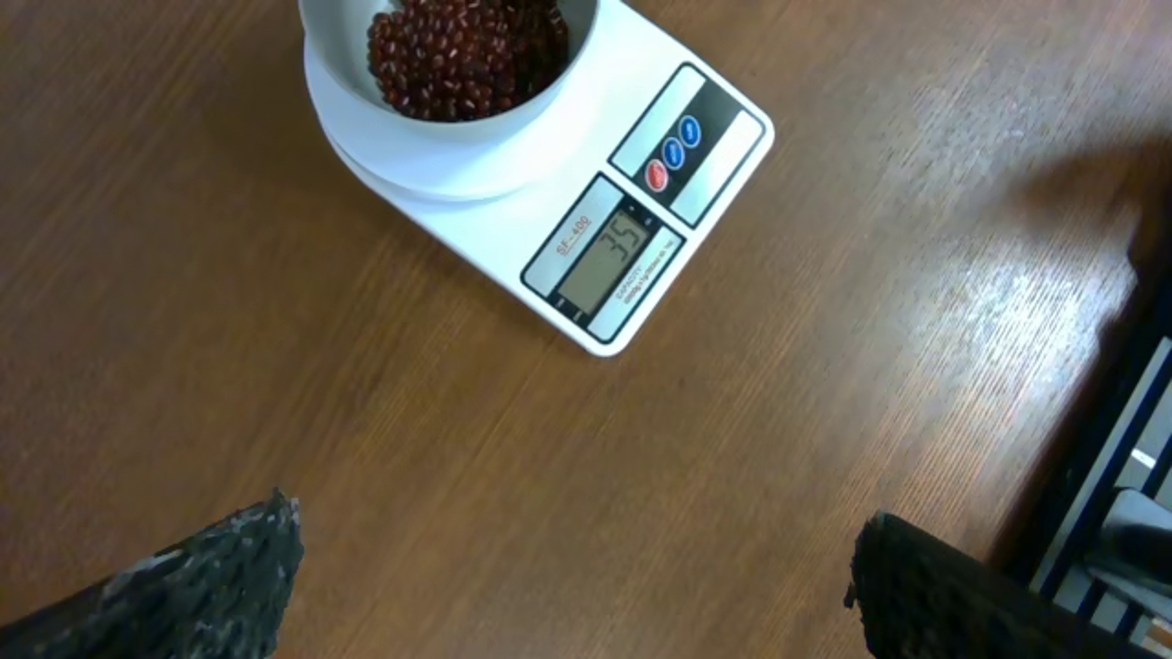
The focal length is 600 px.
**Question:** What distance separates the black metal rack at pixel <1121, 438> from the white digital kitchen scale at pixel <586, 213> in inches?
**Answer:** 12 in

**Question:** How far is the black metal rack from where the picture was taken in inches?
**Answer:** 12 in

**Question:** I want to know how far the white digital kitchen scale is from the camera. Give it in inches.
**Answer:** 12 in

